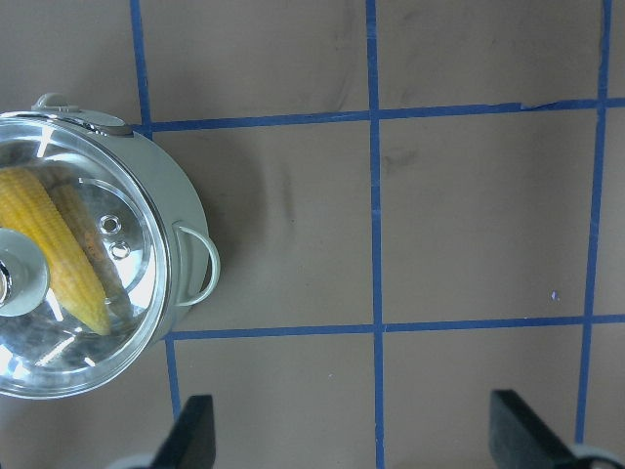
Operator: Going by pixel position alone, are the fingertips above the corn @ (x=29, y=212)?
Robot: No.
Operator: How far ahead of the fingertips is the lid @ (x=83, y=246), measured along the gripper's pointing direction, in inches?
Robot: That'd be 11 inches.
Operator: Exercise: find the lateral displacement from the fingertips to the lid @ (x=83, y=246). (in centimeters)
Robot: Approximately 23 centimeters left.
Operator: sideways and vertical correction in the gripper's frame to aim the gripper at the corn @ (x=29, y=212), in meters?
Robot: Go 0.27 meters left and 0.05 meters up.
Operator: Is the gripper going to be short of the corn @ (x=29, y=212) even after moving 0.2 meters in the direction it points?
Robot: yes
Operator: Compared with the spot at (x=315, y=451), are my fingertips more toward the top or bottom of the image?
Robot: The fingertips are closer to the top edge than the spot at (x=315, y=451).
